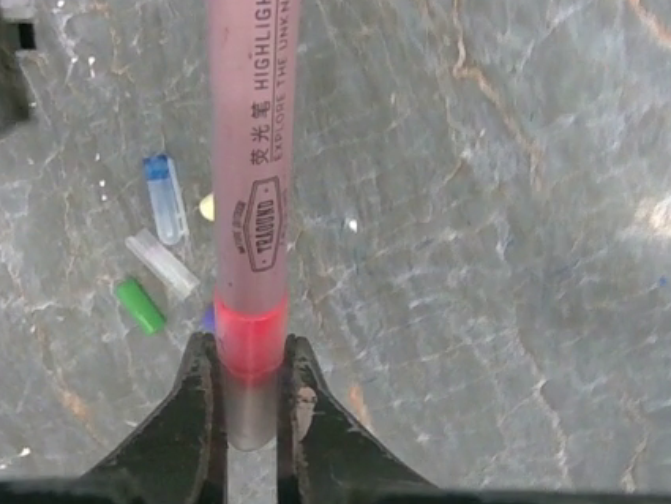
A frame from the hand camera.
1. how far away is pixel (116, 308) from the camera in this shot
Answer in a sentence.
From the viewpoint of this photo, pixel (116, 308) is 0.359 m away.
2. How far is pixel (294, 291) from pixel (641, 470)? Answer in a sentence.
As the crow flies, pixel (294, 291) to pixel (641, 470) is 0.172 m.
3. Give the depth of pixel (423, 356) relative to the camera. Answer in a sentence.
Along the camera's viewing axis, pixel (423, 356) is 0.322 m out.
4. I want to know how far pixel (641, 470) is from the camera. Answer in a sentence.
As far as I can tell, pixel (641, 470) is 0.310 m from the camera.
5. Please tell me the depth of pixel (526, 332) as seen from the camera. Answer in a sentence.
The camera sees pixel (526, 332) at a depth of 0.307 m.
